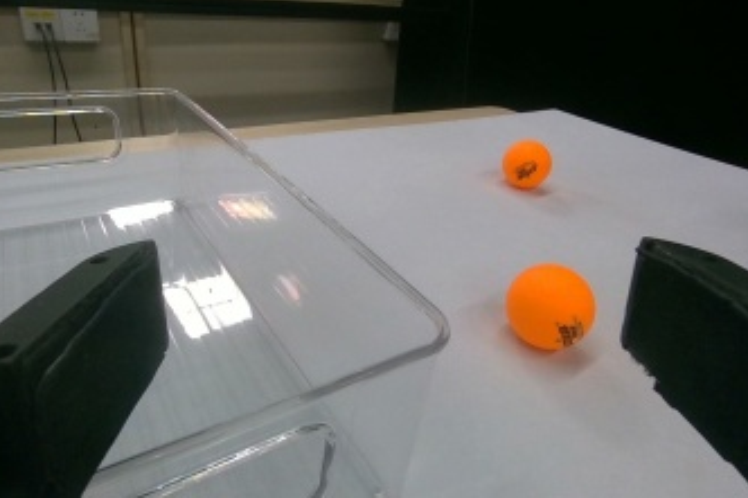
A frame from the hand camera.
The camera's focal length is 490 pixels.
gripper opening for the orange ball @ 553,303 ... 39 mm
